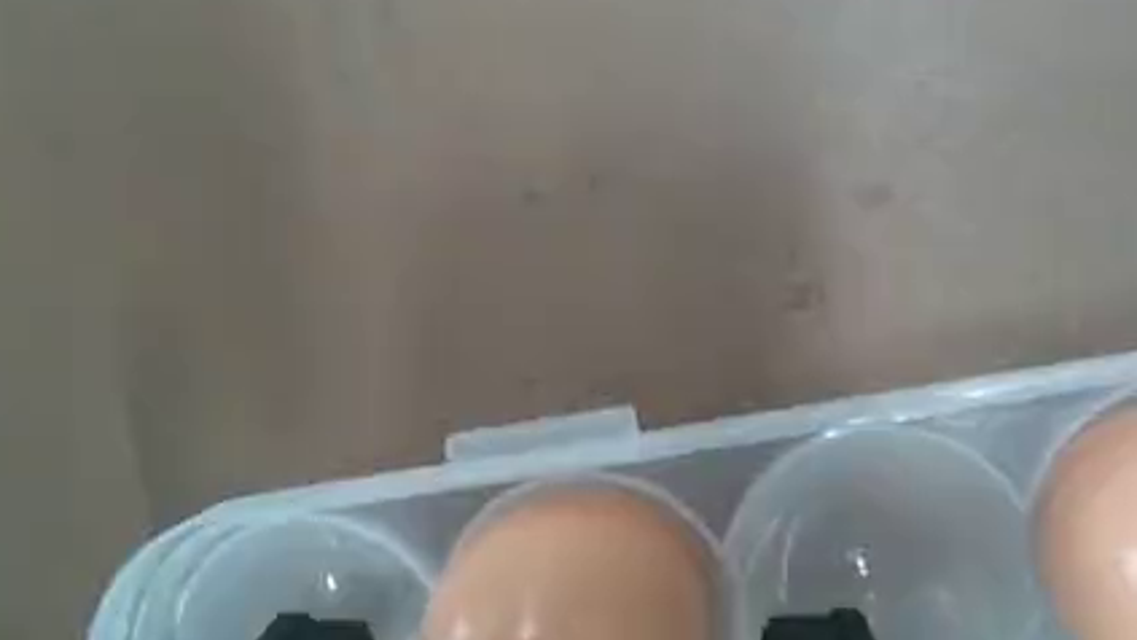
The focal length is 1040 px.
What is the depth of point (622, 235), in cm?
19.0
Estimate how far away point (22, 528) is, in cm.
20.8
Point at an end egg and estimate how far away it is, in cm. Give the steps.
Location: (565, 630)
Edges: (420, 638), (710, 638)
Size in the image = 710 − 420 = 290 px
Physical size ≈ 4.3 cm
Distance = focal length × physical size / size in the image = 1040 × 4.3 / 290 = 15.4 cm
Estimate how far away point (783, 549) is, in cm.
17.1
